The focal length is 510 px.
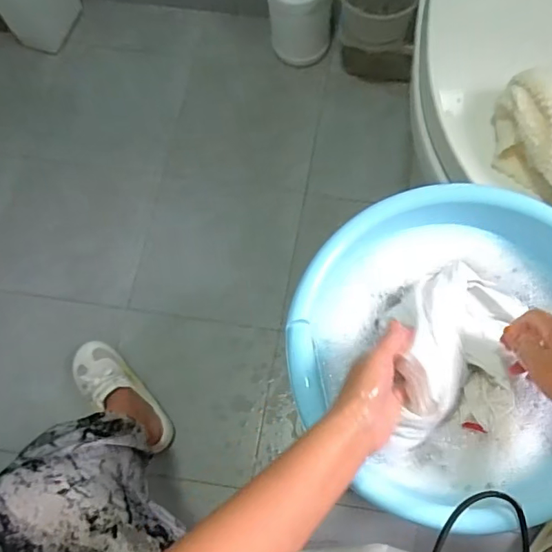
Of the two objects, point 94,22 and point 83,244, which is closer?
point 83,244

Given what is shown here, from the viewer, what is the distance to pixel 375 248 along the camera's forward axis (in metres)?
0.55

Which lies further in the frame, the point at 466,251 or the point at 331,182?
the point at 331,182

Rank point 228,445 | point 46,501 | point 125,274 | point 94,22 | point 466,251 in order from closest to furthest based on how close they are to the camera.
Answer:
1. point 46,501
2. point 466,251
3. point 228,445
4. point 125,274
5. point 94,22

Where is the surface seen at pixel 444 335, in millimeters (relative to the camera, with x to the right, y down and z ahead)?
(171, 61, 498)

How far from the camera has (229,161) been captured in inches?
45.13

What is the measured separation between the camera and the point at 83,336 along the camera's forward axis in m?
1.05

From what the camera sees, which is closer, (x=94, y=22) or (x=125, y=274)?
(x=125, y=274)

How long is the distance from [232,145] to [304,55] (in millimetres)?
258

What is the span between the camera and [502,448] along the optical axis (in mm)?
476

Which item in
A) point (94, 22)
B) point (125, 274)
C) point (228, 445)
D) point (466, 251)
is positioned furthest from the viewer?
point (94, 22)

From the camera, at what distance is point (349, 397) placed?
0.40 metres

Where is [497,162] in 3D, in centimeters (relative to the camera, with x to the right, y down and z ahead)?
(24.5, -12.2, 56.2)

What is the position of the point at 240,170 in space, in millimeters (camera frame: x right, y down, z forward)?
(-67, -213, 1142)

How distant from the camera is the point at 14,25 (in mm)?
1253

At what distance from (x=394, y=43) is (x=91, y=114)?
25.53 inches

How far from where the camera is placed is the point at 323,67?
4.015 feet

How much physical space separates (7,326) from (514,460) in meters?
0.97

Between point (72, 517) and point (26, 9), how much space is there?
1.12 metres

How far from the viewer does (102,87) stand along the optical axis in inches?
48.26

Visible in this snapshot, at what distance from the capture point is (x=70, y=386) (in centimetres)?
102.0

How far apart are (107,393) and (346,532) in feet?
1.50
